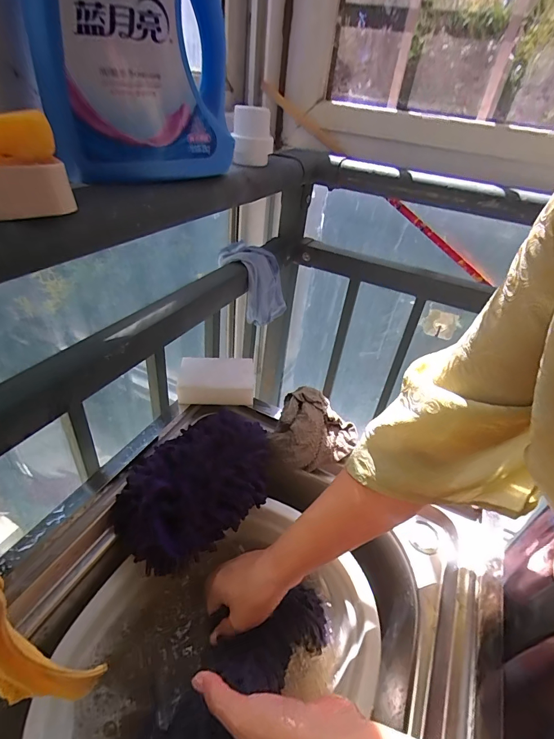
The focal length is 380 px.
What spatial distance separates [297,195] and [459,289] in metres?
0.332

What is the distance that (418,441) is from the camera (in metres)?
0.306

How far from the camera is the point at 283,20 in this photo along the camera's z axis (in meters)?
0.613

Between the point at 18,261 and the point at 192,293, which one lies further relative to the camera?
the point at 192,293

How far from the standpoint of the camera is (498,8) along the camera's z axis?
52.1 centimetres

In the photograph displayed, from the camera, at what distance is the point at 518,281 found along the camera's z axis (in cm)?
23.7

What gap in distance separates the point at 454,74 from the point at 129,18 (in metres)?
0.501

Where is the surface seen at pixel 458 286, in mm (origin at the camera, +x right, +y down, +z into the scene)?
(314, -144, 653)

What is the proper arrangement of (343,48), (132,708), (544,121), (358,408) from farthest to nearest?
(358,408)
(343,48)
(544,121)
(132,708)

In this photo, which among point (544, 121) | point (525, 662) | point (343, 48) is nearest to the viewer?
point (525, 662)

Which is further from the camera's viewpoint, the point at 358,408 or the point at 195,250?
the point at 358,408

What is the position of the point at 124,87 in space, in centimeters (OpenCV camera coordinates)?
(-13.2, -24.3, 32.5)

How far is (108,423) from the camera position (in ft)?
2.357

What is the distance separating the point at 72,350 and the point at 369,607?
412 millimetres

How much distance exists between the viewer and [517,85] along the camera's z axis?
1.815 ft

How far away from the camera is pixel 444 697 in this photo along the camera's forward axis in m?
0.310

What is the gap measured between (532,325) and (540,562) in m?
0.243

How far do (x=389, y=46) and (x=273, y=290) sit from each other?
41.9 cm

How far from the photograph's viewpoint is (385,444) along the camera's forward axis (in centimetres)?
32.1

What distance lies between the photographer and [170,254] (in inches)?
26.27

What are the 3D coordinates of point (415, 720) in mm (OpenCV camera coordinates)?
(111, 282, 303)

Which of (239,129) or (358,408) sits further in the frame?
(358,408)

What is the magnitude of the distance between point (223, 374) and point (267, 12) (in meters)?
0.582
